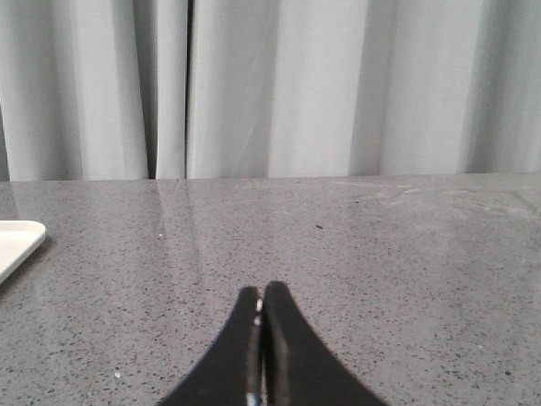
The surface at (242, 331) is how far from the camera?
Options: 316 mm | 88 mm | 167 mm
88 mm
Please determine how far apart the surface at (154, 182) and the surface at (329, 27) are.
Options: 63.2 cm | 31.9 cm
31.9 cm
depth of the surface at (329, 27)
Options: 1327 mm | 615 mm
615 mm
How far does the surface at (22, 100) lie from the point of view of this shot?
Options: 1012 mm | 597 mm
597 mm
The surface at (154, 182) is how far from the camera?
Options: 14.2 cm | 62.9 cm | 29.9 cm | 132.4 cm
62.9 cm
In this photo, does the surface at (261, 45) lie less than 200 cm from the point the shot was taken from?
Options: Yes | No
Yes
